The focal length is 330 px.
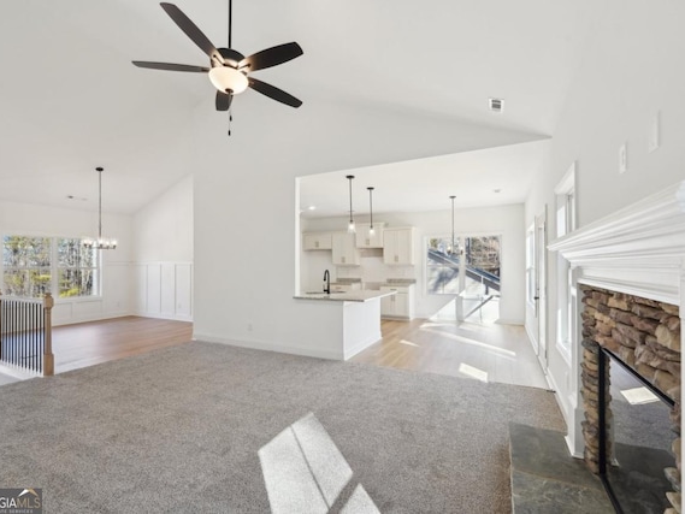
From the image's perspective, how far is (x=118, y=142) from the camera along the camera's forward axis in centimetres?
595

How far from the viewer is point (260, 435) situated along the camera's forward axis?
2.58m

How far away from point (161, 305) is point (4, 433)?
6.27m

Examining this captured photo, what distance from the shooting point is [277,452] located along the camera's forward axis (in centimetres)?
235

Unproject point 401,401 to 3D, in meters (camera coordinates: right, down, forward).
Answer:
(0.56, 1.37, 3.16)

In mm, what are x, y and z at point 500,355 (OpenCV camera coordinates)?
(2217, 1386, 4634)

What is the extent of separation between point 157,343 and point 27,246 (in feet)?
14.3

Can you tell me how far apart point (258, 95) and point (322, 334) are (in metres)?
3.65

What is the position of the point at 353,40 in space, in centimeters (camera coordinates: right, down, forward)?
(9, -180, 277)

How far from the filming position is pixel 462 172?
4.68 metres

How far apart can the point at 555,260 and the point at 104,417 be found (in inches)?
171

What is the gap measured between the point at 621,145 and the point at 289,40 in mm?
2913

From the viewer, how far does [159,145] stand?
6443 millimetres

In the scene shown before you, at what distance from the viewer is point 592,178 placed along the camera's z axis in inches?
80.2

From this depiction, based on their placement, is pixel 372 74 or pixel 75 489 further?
pixel 372 74

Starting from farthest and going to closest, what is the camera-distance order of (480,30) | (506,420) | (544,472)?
1. (506,420)
2. (480,30)
3. (544,472)

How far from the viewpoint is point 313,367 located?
13.7 ft

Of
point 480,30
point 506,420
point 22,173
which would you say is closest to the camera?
point 480,30

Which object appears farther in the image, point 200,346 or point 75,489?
point 200,346

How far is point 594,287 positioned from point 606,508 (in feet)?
3.44

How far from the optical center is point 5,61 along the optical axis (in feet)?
13.6

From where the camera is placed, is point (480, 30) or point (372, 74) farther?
point (372, 74)

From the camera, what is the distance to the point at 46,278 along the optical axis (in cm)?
766
